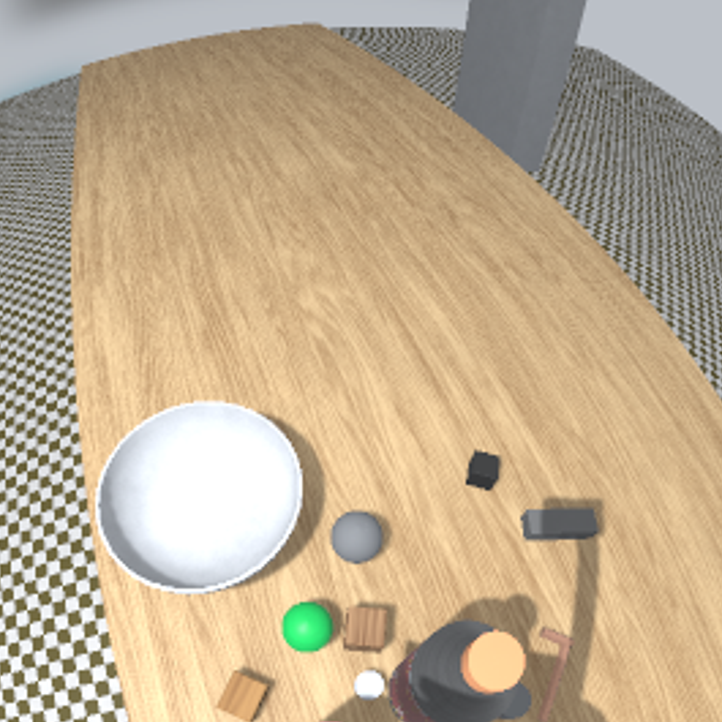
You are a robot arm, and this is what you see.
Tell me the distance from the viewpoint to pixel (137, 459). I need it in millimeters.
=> Estimated at 425 mm.
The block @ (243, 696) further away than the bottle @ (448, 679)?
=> Yep.
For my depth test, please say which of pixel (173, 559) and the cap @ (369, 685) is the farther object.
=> It's pixel (173, 559).
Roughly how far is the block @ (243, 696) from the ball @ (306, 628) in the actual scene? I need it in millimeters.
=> Around 72 mm, point to point.
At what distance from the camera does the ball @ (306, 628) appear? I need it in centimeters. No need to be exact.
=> About 33 cm from the camera.
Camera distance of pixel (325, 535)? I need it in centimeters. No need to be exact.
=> It's 42 cm away.
